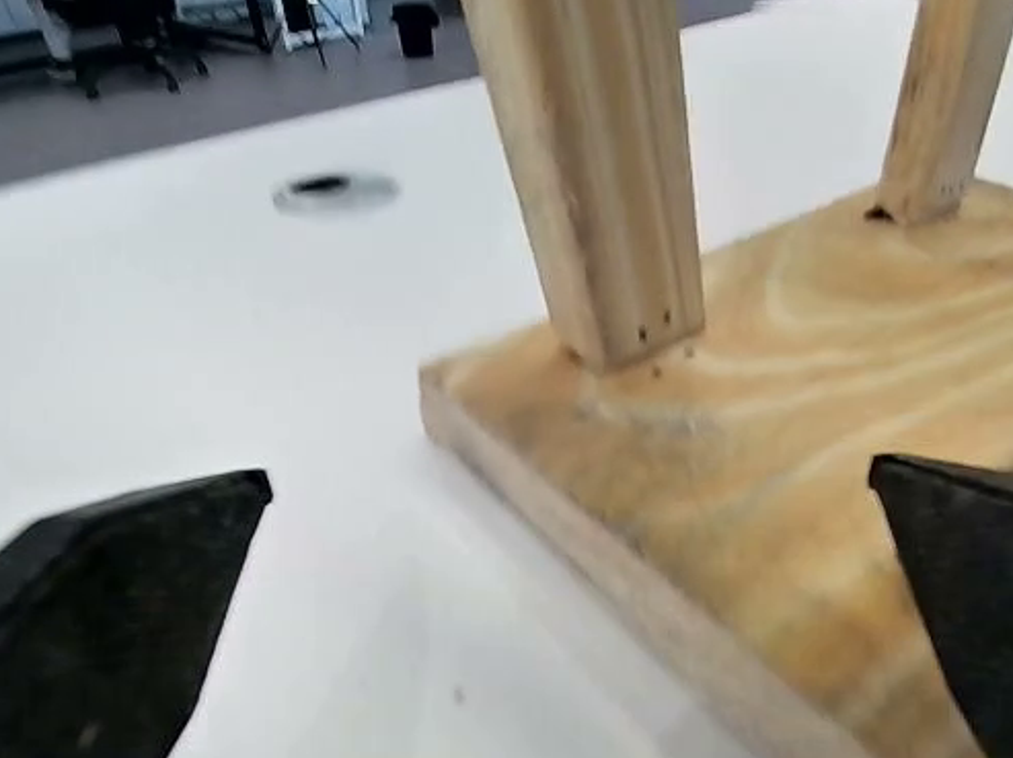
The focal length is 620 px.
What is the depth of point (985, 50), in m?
0.20
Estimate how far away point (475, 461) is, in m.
0.17
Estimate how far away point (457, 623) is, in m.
0.14
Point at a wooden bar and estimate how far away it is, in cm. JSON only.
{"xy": [570, 11], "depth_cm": 12.9}
